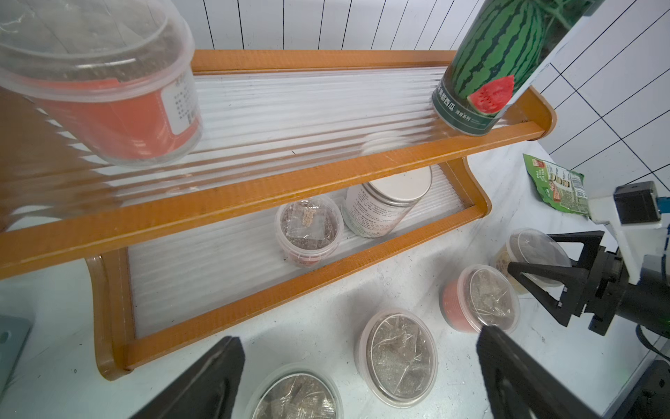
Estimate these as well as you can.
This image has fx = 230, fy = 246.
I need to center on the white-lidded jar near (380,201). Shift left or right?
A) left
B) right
B
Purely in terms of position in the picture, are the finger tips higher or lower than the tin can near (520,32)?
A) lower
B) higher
A
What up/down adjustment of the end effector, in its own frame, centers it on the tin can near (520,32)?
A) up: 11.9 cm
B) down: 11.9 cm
A
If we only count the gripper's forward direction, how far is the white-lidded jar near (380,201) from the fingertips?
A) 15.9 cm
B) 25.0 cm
A
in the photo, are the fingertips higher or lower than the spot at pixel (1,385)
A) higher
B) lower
A
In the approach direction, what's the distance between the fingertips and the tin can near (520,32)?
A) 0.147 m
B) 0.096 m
A
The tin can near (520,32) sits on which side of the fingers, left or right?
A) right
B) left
A
